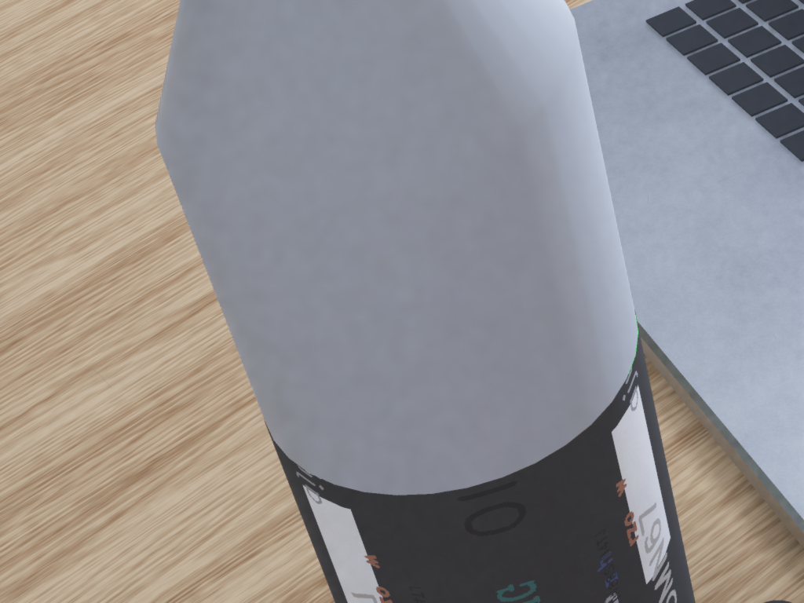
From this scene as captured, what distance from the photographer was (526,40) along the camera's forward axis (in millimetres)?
345

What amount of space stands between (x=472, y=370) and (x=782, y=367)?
25.8 centimetres

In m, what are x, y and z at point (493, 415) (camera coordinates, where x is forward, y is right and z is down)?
(0.372, 0.019, 0.023)

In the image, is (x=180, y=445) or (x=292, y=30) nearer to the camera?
(x=292, y=30)

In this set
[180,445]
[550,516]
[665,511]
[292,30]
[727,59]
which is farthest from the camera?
[727,59]

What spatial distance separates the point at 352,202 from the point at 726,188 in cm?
36.6

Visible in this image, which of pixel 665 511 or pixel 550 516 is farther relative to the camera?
pixel 665 511

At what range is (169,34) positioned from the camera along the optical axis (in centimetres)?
90.0

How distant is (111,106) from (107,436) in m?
0.237

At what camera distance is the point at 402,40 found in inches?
13.05

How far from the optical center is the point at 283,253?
0.348m

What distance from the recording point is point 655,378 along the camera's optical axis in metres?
0.625

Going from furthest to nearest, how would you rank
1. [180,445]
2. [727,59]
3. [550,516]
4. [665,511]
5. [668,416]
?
[727,59], [180,445], [668,416], [665,511], [550,516]

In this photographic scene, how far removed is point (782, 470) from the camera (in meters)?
0.561

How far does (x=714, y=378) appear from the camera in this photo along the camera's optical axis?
1.968 ft

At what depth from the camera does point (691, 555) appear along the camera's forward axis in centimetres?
56.0

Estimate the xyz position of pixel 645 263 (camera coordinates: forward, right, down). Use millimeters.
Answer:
(655, 88, -14)

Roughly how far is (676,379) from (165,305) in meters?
0.222

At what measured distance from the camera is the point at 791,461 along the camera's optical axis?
0.563 meters

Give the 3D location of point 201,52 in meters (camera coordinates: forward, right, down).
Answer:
(0.344, -0.038, -0.047)

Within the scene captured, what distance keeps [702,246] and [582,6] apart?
0.615ft

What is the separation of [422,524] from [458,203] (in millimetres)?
82

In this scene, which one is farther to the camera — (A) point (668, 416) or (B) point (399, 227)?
(A) point (668, 416)
